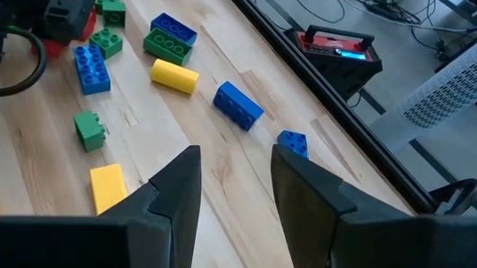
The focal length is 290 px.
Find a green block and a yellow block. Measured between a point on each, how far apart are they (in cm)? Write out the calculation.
Green block: pixel (165, 46), depth ≈ 40.8 cm
Yellow block: pixel (176, 77), depth ≈ 37.9 cm
Offset in the image plane ≈ 4.9 cm
Depth offset = 40.8 - 37.9 = 2.9 cm
Total distance = √(offset in the image plane² + depth offset²) = √(4.9² + 2.9²) = 5.7 cm
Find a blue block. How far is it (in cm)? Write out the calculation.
Location: (231, 101)
Opposite edges: (217, 90), (255, 121)
Size in the image = √((255 - 217)² + (121 - 90)²) = 49 px
Physical size ≈ 6.3 cm
Distance from the camera = focal length × physical size / size in the image = 290 × 6.3 / 49 = 37.3 cm
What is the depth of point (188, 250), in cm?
8.2
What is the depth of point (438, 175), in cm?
165.6
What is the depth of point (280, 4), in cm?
236.6
